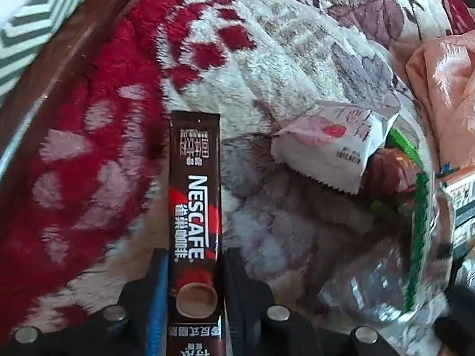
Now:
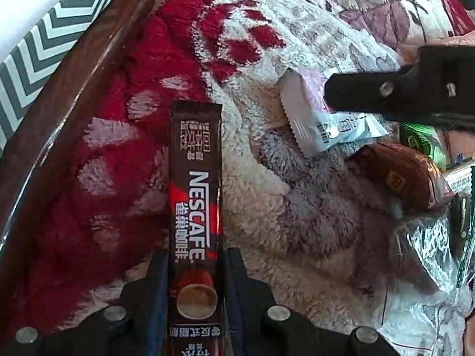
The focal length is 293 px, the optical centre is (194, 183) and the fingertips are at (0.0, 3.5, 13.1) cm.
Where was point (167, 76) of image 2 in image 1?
[126, 85]
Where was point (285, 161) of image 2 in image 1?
[237, 175]
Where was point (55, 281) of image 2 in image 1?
[11, 288]
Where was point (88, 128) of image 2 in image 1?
[45, 141]
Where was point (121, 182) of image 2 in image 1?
[69, 196]
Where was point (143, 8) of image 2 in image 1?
[108, 14]
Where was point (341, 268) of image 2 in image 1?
[288, 289]
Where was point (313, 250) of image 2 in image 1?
[255, 271]
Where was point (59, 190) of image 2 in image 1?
[15, 203]
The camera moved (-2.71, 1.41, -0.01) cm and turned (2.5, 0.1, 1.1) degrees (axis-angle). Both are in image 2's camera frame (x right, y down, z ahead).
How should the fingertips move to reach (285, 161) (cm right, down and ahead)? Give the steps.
Match in image 1: (237, 175)
Lens distortion: small
Without the rotation = (237, 175) rotated by (-2.5, -0.1, -1.1) degrees = (236, 187)
Shift in x = 236 - 285 = -49 px
Pixels from centre = 236 - 194 = 42 px
Depth = (focal length * move right - pixels from centre * move ahead) / shift = (293 * (-2.71) - 42 * (-0.01)) / (-49) = (-794.03 - (-0.42)) / (-49) = -793.61 / (-49) = 16.2 cm
Right of the camera: about 5.2 cm
Down from the camera: about -1.2 cm
From the fingertips = (right, down, depth) - fingertips = (5.2, -1.2, 16.2) - (0.0, 3.5, 13.1) = (5.2, -4.7, 3.1) cm
If I closed now, would that point be between the fingertips? no
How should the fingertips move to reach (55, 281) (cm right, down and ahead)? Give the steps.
Match in image 1: (11, 288)
Lens distortion: too large to triangulate
Estimated depth: about 11.6 cm
Right of the camera: about -6.3 cm
Down from the camera: about 4.4 cm
From the fingertips = (right, down, depth) - fingertips = (-6.3, 4.4, 11.6) - (0.0, 3.5, 13.1) = (-6.3, 0.9, -1.5) cm
If I closed now, would that point be between the fingertips? no
